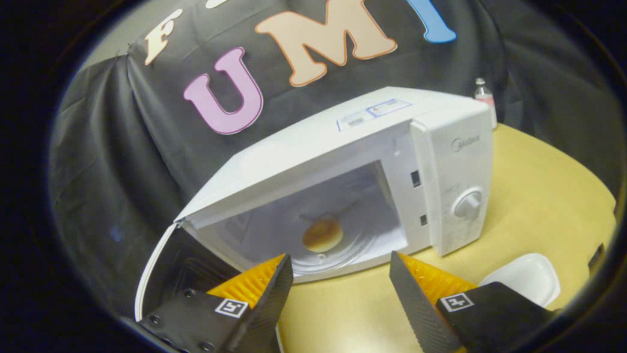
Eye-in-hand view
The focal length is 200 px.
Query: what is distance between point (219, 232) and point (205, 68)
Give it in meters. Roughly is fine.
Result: ~0.61 meters
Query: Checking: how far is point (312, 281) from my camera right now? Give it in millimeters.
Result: ~337 millimeters
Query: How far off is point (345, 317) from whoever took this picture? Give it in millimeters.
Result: ~235 millimeters
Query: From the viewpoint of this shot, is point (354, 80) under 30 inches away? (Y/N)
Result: Y
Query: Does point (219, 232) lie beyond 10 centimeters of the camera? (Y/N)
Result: Y
